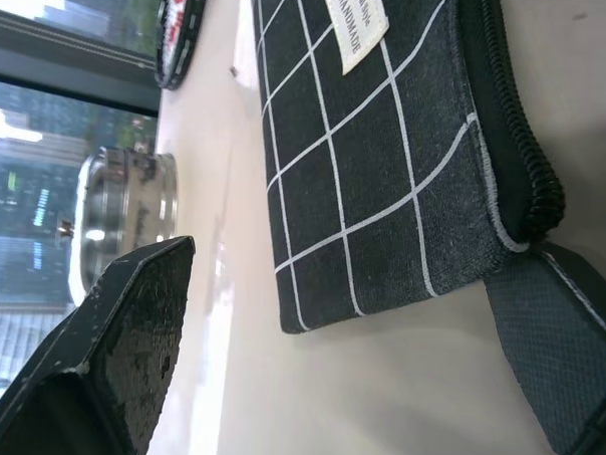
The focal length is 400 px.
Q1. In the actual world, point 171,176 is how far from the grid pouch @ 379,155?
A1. Approximately 36.3 cm.

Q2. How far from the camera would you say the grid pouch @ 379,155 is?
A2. Roughly 11.9 cm.

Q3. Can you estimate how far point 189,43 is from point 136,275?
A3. About 44.5 cm.

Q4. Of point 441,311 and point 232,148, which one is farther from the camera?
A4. Point 232,148, by depth.

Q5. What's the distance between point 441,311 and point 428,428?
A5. The distance is about 3.0 cm.

